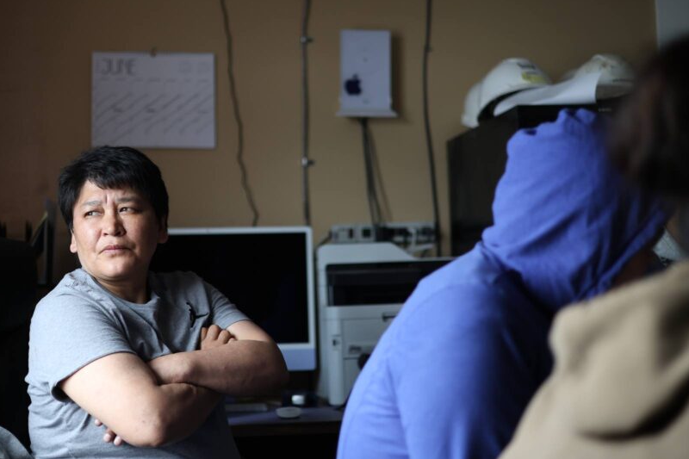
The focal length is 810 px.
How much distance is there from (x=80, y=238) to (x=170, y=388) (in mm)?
459

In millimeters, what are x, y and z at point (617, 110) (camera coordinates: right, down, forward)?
(235, -103, 707)

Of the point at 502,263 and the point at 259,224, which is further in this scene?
the point at 259,224

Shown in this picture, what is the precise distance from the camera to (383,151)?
10.2 feet

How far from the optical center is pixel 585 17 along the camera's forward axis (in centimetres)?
326

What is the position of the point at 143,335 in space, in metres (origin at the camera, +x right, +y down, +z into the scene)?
(-0.43, 0.23, 1.74)

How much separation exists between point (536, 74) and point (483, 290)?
1.91 metres

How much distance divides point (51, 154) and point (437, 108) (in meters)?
1.47

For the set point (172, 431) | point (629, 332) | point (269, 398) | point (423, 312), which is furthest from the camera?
point (269, 398)

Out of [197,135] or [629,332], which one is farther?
[197,135]

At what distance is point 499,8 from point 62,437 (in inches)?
92.7

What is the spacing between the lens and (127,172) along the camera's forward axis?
5.96 ft

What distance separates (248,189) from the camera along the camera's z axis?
119 inches

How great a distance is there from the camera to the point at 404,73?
10.3ft

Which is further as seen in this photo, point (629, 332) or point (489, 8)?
point (489, 8)

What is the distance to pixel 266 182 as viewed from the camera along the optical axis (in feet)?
9.98

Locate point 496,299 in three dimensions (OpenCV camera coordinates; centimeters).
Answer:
(19, 9, 104)

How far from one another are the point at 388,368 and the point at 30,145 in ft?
7.27

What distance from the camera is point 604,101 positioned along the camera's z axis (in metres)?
2.62

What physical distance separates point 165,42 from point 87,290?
1519mm

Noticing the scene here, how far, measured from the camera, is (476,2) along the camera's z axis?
10.5ft

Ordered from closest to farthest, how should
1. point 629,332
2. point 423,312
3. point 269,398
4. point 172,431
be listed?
point 629,332 < point 423,312 < point 172,431 < point 269,398

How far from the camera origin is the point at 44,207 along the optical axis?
2.89m
